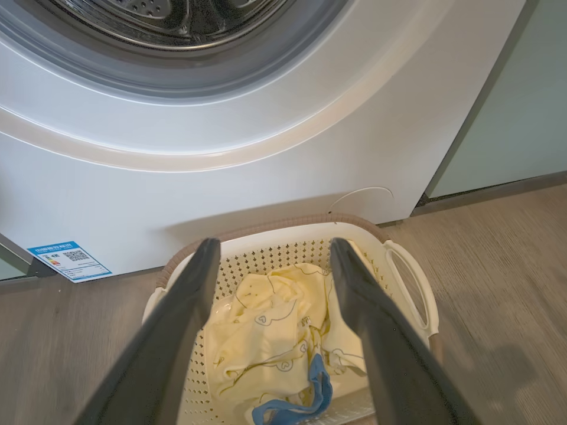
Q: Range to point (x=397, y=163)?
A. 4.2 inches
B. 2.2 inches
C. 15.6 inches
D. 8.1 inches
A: C.
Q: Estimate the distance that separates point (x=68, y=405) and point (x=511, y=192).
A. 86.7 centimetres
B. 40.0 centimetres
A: A.
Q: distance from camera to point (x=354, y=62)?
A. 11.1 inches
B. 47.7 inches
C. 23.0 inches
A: A.
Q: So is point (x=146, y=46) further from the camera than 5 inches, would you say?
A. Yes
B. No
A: A.
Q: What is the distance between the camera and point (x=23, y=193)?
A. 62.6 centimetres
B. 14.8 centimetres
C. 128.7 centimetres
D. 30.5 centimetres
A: D.
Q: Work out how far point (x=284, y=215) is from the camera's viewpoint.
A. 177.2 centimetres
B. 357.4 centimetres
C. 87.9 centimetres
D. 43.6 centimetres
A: D.
